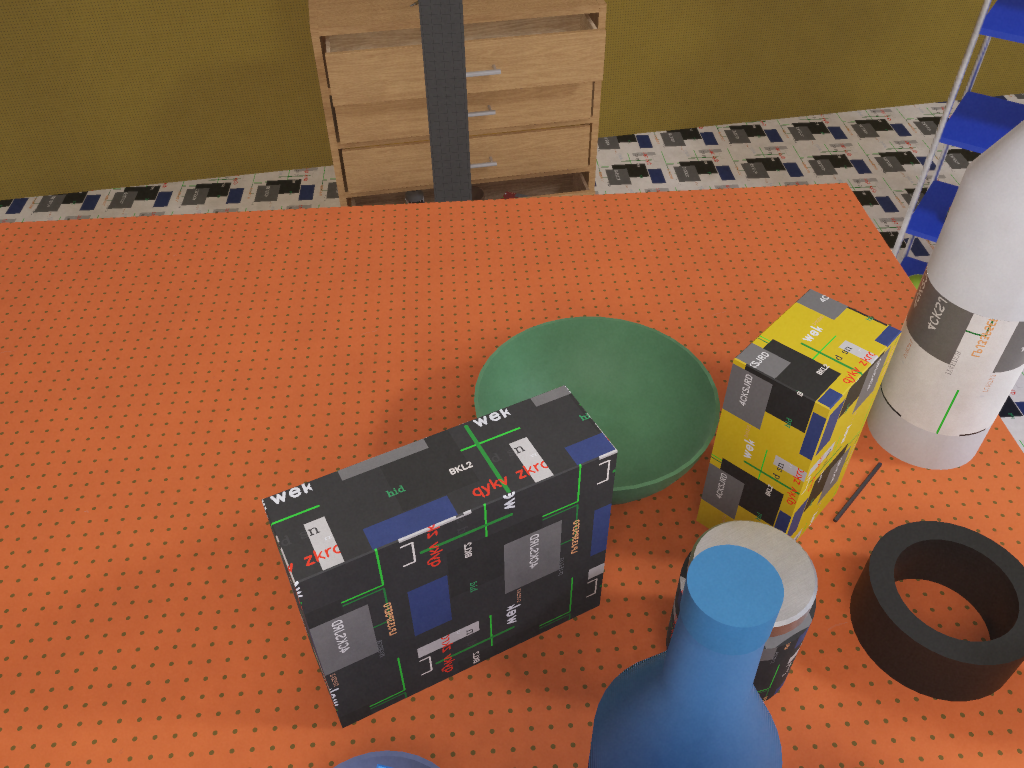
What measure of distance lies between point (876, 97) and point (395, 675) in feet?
9.954

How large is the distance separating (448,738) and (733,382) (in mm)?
287

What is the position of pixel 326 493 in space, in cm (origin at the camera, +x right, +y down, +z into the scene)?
(-10.1, 5.9, 47.0)

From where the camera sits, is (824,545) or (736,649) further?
(824,545)

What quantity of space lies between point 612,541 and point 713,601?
38.2cm

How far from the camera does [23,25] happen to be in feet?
7.646

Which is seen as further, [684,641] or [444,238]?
[444,238]

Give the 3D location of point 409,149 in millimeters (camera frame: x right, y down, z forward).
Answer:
(-247, -564, 2082)

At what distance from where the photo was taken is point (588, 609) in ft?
1.975

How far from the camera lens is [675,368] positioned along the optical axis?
71.0 cm

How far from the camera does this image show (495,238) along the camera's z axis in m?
0.925

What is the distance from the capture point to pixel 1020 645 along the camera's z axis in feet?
1.740

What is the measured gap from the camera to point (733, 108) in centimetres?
291.8

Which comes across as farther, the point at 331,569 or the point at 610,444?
the point at 610,444

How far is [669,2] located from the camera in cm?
262.4

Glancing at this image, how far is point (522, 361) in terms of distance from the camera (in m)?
0.723

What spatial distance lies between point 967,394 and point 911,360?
45 millimetres
